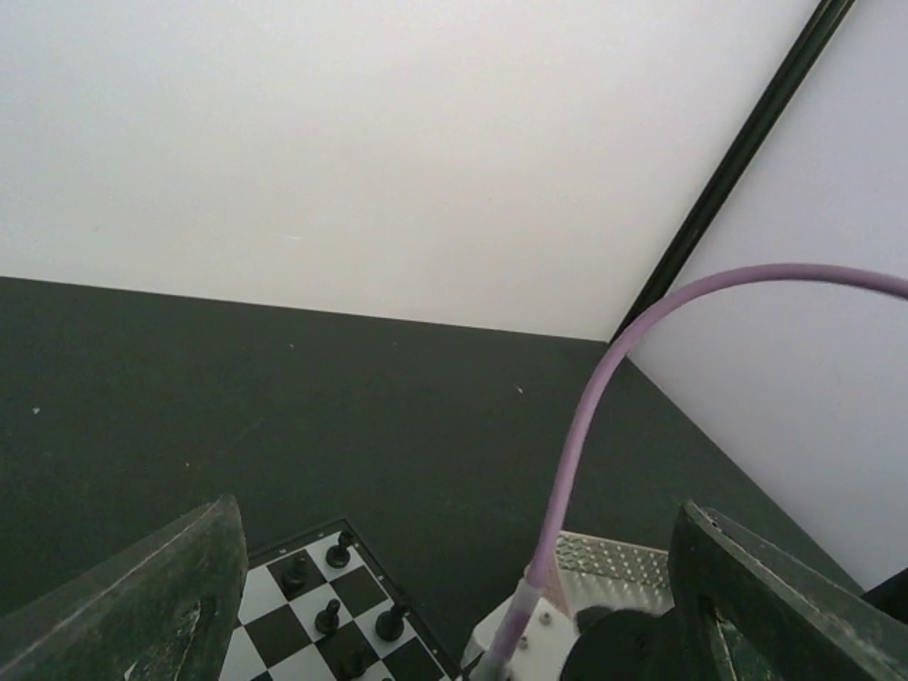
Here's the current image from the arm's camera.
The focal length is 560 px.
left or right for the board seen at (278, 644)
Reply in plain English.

Relative to the end effector, the board seen at (278, 644) falls on the left.

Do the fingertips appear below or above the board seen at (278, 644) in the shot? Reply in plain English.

In the shot, the fingertips are above the board seen at (278, 644).

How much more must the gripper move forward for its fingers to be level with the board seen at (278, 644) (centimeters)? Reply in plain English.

The gripper's remaining advance to be level with the board seen at (278, 644) is 15 centimetres.

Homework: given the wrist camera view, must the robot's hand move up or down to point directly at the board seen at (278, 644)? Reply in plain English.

In the camera picture, the vertical way to aim at the board seen at (278, 644) is down.

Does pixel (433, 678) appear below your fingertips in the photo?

Yes.

